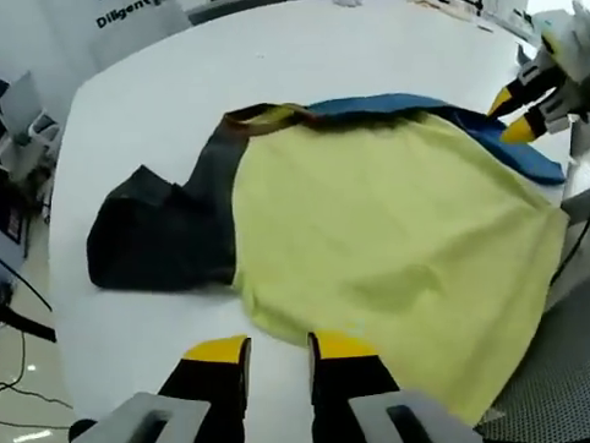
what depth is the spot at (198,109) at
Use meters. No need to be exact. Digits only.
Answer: 0.36
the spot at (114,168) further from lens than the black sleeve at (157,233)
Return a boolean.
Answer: true
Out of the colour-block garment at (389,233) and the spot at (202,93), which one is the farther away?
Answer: spot at (202,93)
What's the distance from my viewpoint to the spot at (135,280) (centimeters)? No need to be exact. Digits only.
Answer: 21
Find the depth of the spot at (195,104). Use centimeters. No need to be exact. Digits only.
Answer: 37
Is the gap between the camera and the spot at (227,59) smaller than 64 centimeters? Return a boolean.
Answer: true
